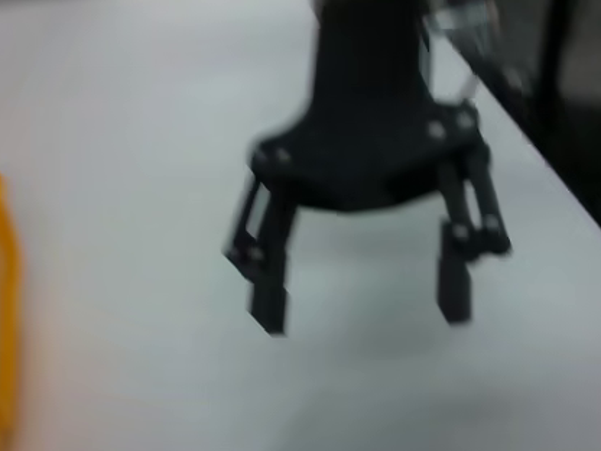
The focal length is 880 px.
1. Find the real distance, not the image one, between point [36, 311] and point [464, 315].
Looks like 22.8 centimetres.
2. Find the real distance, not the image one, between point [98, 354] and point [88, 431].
Looks like 4.5 centimetres.
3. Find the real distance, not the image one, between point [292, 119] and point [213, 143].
Looks like 5.4 centimetres.
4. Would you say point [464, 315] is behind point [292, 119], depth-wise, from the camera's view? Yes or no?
no
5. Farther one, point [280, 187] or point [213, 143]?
Point [213, 143] lies farther out.
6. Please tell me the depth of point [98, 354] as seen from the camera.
About 41.0 centimetres from the camera.
